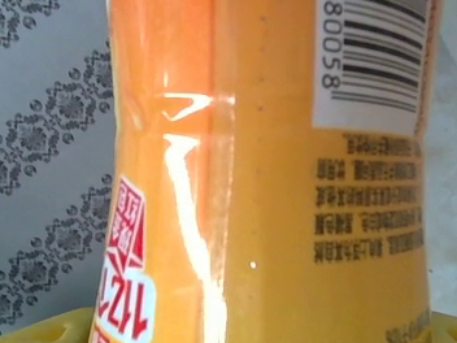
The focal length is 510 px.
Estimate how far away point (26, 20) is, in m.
0.59
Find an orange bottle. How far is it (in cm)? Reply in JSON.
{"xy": [277, 152], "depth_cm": 5.7}
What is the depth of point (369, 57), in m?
0.06
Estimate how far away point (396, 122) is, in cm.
6.6
